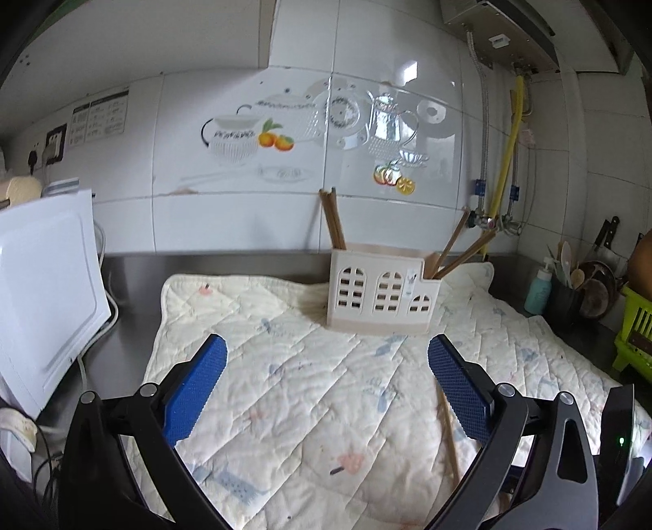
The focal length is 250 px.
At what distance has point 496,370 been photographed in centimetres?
31.3

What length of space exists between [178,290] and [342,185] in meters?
0.365

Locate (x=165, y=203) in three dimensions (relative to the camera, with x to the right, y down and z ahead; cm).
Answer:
(-30.1, -11.1, 38.4)

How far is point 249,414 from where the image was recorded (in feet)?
0.773

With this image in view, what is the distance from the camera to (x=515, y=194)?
1.710 feet

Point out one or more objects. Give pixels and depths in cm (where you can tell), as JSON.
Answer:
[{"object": "quilted mat", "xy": [305, 387], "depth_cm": 28.9}, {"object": "white appliance", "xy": [45, 294]}, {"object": "cream utensil holder", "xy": [380, 296], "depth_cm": 40.0}, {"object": "teal bottle", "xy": [537, 290], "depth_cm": 49.9}, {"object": "green rack", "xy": [635, 326]}]

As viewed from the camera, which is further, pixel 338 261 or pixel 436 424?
pixel 338 261

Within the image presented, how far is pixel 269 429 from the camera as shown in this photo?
22.0cm

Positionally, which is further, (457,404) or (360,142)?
(360,142)

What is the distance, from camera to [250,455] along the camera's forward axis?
0.184 meters

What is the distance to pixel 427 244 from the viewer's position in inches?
21.83

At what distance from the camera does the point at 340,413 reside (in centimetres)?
25.2

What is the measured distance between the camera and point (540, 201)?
21.58 inches

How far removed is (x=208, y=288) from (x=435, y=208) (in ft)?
1.658

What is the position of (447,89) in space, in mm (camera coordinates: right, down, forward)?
(282, -412, 441)

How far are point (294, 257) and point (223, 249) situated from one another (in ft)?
0.443

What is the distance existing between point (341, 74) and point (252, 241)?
370 mm
